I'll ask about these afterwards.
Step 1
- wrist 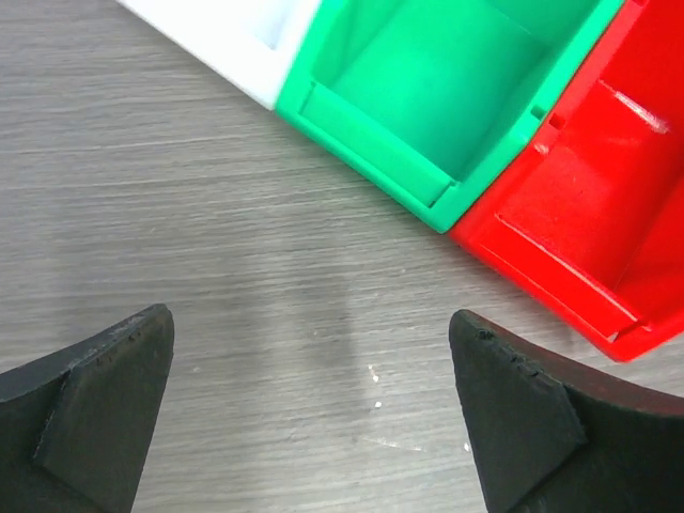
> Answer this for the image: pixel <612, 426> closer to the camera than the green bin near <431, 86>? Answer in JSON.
{"answer": true}
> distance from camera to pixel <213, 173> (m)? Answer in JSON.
{"answer_m": 0.277}
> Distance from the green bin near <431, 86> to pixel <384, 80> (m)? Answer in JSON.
{"answer_m": 0.031}
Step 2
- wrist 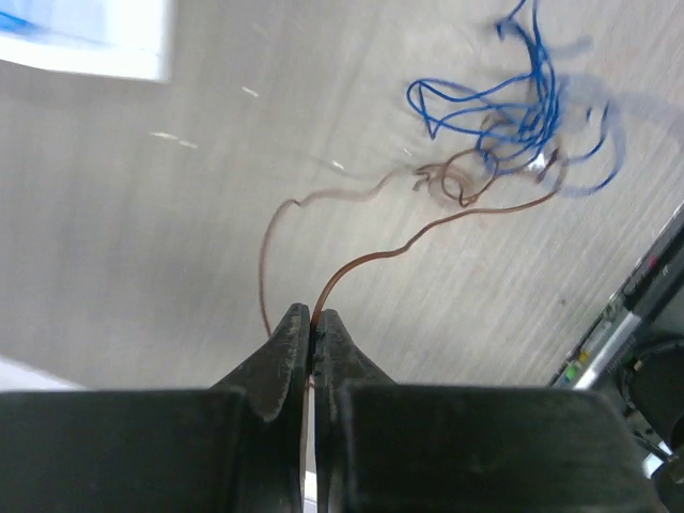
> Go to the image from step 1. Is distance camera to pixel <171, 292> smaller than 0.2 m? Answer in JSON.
{"answer": false}
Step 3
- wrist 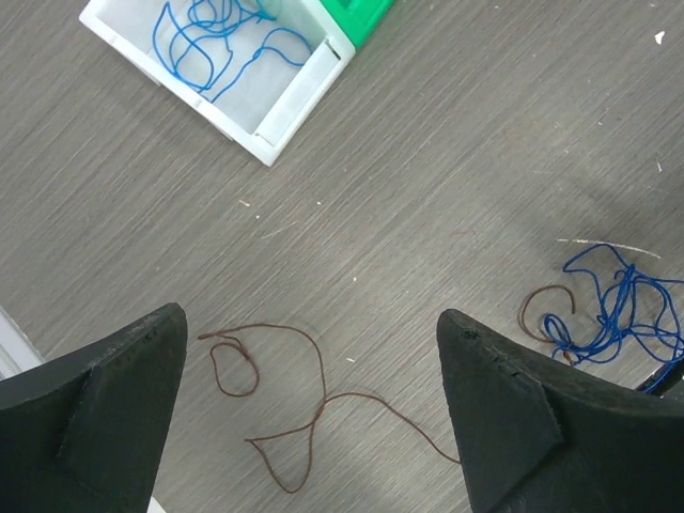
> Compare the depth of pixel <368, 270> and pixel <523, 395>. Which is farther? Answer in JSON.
{"answer": "pixel <368, 270>"}
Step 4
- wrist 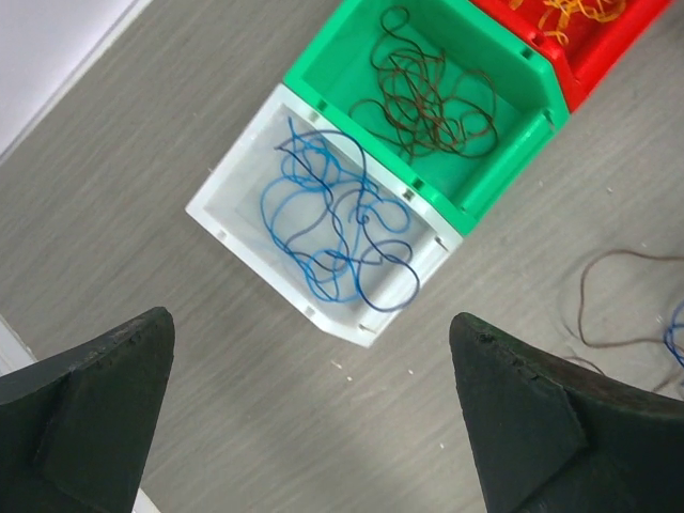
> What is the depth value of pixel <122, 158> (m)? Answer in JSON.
{"answer_m": 0.432}
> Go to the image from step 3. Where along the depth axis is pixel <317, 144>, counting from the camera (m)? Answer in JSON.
{"answer_m": 0.408}
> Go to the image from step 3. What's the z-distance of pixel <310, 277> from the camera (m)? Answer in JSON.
{"answer_m": 0.403}
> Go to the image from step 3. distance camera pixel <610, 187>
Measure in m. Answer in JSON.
{"answer_m": 0.386}
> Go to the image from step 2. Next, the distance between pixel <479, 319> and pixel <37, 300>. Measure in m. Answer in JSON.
{"answer_m": 0.353}
